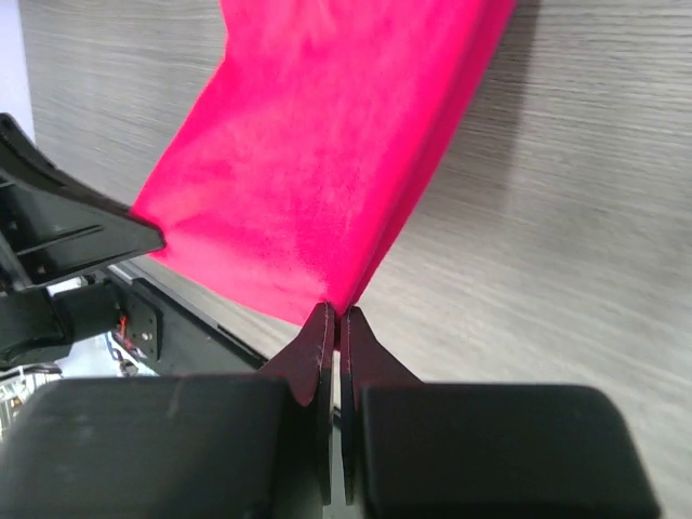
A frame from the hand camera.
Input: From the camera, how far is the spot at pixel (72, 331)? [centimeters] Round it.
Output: 46 centimeters
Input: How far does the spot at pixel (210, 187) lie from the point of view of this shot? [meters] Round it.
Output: 0.25 meters
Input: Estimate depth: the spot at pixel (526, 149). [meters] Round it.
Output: 0.20 meters
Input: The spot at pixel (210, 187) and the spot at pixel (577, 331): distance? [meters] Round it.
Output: 0.21 meters
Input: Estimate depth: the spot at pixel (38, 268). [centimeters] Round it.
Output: 26 centimeters
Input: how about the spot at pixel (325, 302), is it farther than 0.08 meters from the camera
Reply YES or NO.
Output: YES
